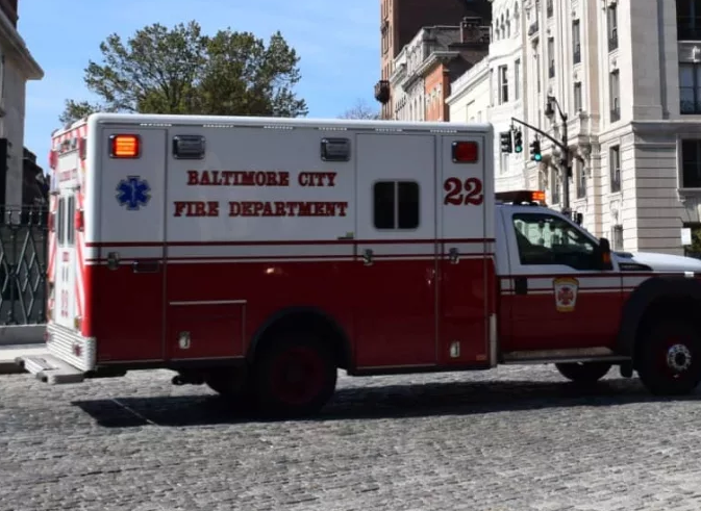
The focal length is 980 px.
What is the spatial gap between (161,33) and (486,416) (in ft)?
130

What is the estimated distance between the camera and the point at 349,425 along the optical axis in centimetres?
996

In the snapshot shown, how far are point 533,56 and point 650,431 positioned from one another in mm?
50224

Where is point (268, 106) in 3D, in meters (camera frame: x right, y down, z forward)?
(-3.90, -7.06, 46.66)

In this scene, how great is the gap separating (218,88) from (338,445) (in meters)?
38.6

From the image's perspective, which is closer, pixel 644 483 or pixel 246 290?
pixel 644 483

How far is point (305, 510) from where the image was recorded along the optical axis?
6.53 meters

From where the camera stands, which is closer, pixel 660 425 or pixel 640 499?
pixel 640 499

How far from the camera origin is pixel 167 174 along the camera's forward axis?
32.1 feet

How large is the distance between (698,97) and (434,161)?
38072mm

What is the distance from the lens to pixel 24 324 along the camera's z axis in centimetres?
1878

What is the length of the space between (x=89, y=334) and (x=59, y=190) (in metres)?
2.05

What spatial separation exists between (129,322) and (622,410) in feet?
17.4

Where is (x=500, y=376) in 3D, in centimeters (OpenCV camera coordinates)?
(217, 175, 1426)

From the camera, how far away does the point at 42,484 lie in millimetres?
7320

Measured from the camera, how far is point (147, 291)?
9761 mm

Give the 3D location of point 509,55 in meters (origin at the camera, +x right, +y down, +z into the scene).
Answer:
(9.98, -12.52, 61.61)

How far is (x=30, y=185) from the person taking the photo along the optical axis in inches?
2784

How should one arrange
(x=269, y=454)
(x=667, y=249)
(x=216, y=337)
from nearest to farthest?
(x=269, y=454), (x=216, y=337), (x=667, y=249)

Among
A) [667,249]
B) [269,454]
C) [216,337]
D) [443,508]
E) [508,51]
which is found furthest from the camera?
[508,51]

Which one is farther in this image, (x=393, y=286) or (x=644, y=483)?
(x=393, y=286)

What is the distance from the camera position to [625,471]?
7.63 m

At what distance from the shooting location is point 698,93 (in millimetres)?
45068
